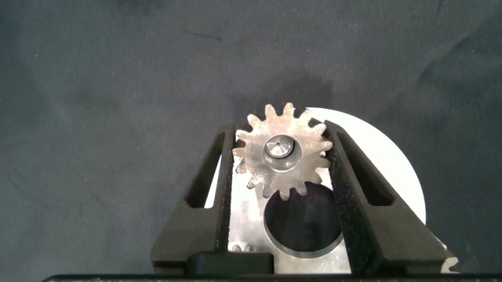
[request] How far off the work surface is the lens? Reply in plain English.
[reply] The camera is at 15.4 cm.
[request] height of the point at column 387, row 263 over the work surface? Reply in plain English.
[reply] Its height is 9.3 cm.
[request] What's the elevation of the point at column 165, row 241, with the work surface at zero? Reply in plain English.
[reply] It's 9.7 cm up.
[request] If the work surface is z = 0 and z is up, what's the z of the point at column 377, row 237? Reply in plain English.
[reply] Its height is 8.8 cm.
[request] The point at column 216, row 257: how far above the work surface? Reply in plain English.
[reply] Its height is 10.2 cm.
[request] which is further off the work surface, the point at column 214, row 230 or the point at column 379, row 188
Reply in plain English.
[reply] The point at column 214, row 230 is higher.
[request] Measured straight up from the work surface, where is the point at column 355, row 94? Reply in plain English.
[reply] Its height is 0.0 cm.
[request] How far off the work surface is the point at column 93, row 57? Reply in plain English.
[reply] It's 0.0 cm up.
